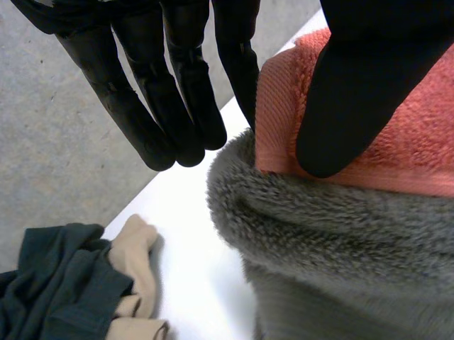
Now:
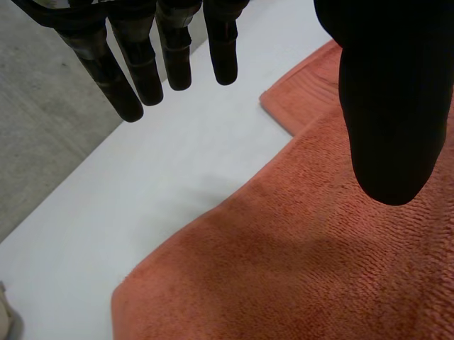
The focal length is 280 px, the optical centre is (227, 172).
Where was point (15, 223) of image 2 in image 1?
[145, 182]
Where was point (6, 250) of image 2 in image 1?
[142, 199]
